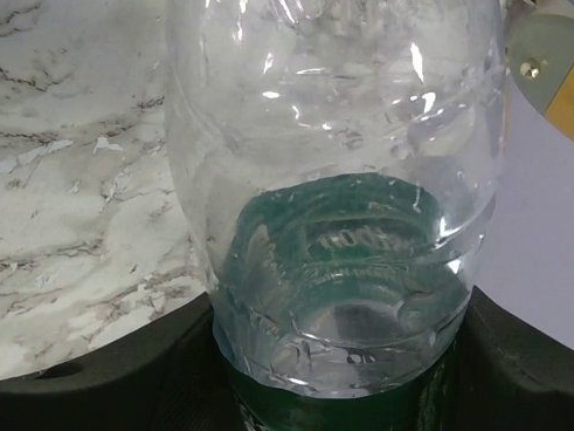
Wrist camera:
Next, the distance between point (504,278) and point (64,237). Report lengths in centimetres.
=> around 69.3 cm
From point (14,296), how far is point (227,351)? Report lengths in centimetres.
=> around 22.2 cm
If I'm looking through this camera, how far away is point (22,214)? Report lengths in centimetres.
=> around 24.3 cm
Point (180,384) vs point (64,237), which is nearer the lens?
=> point (180,384)
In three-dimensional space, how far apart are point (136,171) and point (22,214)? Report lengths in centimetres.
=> around 5.6 cm
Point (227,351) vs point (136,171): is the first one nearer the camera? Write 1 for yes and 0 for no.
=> 1
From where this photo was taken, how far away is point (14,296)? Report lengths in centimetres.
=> around 28.4 cm
